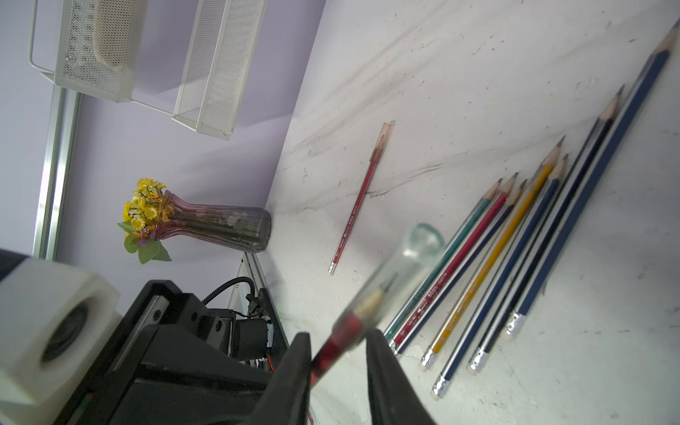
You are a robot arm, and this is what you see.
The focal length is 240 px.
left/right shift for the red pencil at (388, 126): Right 61 mm
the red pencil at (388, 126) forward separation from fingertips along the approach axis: 237 mm
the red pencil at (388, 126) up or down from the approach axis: Up
